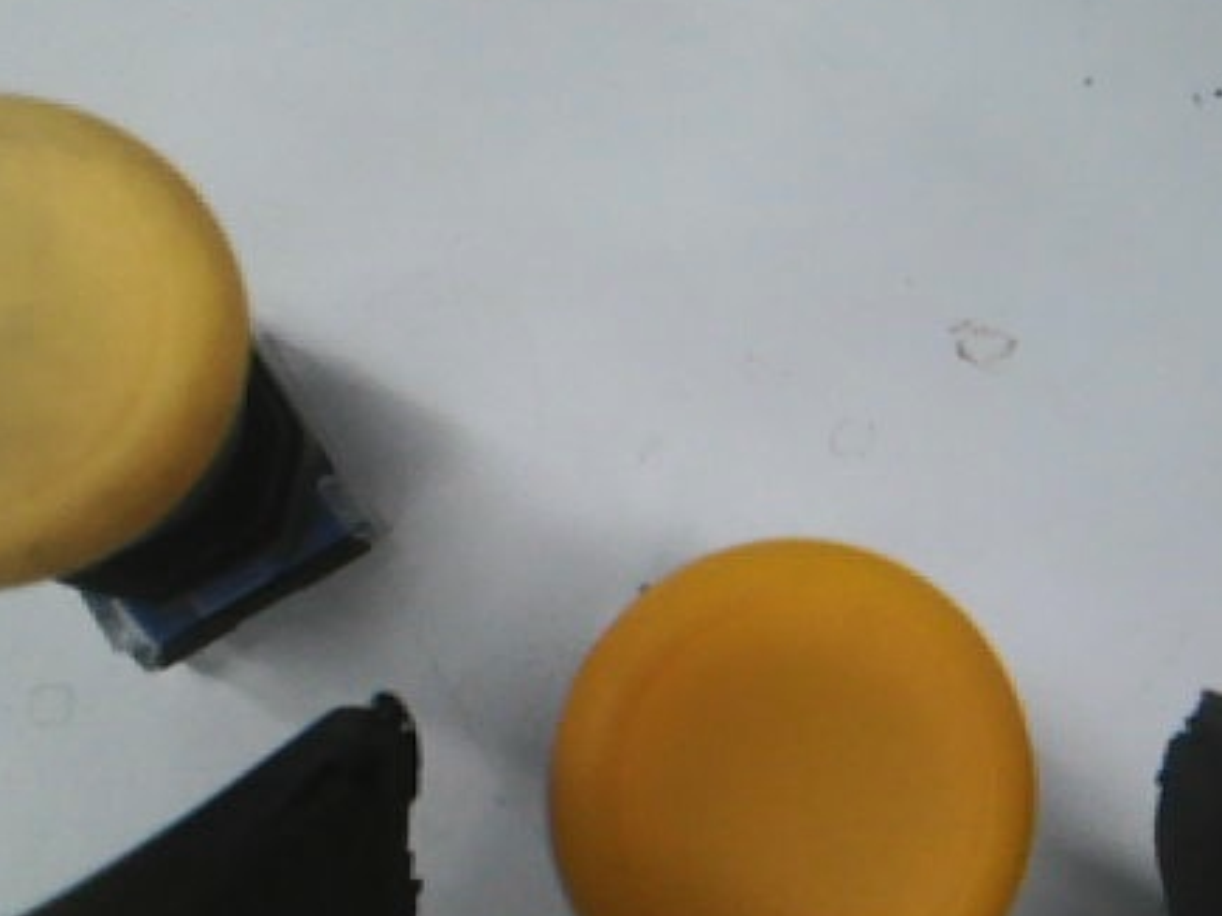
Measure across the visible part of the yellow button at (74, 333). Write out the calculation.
Physical span: about 3.5 cm
Endpoints: (74, 110), (74, 568)
Span in the image = 568 - 110 = 458 px
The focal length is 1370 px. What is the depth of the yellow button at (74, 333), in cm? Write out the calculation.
Distance from the camera = focal length * physical span / span in the image = 1370 * 3.5 / 458 = 10.5 cm
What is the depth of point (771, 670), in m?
0.108
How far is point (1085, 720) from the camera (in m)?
0.189
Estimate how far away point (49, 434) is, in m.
0.102
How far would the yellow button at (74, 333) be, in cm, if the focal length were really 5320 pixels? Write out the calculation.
Distance from the camera = focal length * physical span / span in the image = 5320 * 3.5 / 458 = 40.7 cm
